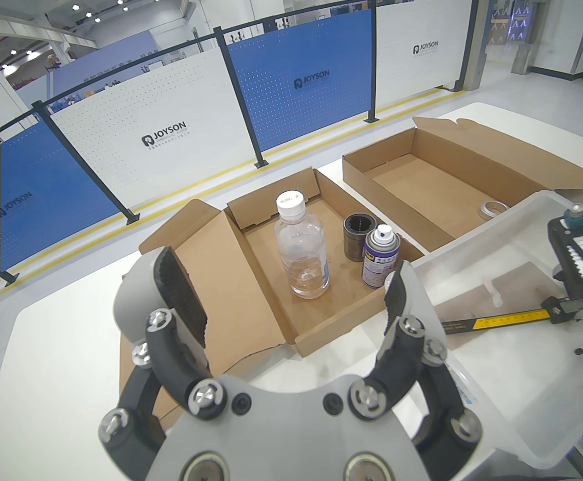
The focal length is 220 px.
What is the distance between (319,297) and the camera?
353 mm

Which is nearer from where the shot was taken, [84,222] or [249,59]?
[249,59]

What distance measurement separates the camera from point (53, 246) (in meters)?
2.177

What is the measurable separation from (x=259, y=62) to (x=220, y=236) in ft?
7.184

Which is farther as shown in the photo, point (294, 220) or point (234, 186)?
point (234, 186)

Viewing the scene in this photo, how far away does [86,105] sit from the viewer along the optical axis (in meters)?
1.564

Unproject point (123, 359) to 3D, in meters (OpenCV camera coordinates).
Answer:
(-0.273, 0.181, 0.348)

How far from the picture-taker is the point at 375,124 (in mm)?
2473

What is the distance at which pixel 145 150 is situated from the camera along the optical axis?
195.0 centimetres

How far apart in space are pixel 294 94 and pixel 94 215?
236.1 centimetres

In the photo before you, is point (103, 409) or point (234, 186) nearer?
point (103, 409)

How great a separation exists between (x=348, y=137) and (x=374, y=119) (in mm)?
501

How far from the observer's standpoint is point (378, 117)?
256.0 centimetres

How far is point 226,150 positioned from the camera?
7.343ft

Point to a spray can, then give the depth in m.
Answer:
(380, 257), 0.284 m

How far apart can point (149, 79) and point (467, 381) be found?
2422 millimetres

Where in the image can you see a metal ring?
(492, 209)

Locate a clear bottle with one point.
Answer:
(303, 255)

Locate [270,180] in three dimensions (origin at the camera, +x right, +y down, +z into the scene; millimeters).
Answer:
(-167, -690, 2150)

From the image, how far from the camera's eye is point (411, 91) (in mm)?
2612
